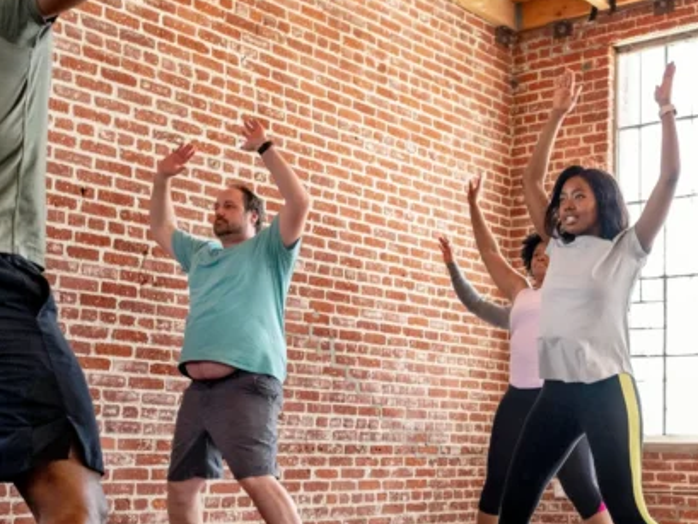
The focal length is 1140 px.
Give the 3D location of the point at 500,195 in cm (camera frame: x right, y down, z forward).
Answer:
(111, -48, 831)

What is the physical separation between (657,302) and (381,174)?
6.89 ft

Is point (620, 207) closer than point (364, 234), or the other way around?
point (620, 207)

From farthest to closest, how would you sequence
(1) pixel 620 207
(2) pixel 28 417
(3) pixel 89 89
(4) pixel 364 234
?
(4) pixel 364 234 > (3) pixel 89 89 > (1) pixel 620 207 > (2) pixel 28 417

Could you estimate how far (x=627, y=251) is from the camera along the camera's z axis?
11.2ft

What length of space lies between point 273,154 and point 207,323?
33.0 inches

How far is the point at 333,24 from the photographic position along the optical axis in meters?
7.12

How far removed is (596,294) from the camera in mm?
3357

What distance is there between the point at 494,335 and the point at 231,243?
11.8 feet

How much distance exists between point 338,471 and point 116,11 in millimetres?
2751

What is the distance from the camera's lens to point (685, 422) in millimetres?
7312

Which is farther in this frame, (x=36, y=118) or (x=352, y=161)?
(x=352, y=161)

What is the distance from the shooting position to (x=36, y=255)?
2.07 m

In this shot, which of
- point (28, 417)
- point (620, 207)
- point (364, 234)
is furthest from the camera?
point (364, 234)

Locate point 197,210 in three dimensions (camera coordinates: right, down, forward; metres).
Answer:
(-0.77, -0.25, 6.04)

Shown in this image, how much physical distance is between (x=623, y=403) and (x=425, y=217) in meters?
4.37

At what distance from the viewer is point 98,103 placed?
5684 millimetres

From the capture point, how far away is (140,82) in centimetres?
589

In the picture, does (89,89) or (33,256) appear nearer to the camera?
(33,256)

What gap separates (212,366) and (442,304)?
3350 mm

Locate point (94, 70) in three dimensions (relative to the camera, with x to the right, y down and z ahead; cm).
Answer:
(-119, -90, 570)

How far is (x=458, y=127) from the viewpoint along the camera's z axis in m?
7.96

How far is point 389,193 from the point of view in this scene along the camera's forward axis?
729cm
